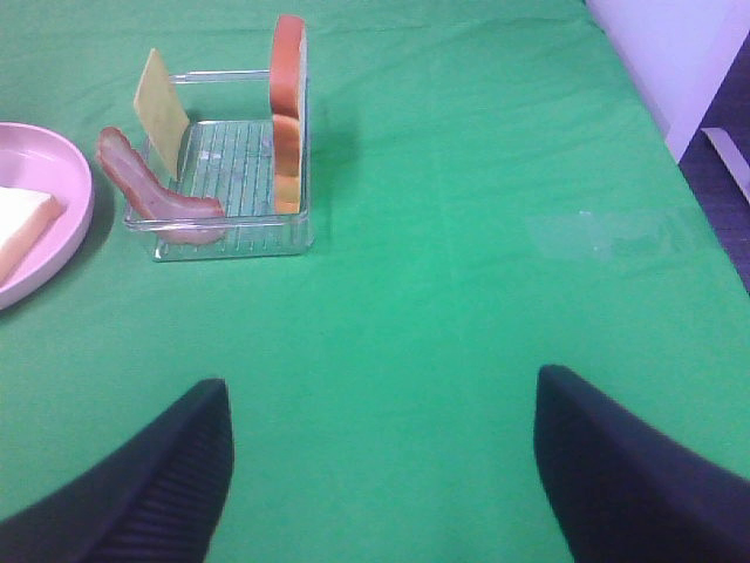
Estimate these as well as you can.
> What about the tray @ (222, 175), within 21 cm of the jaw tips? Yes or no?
no
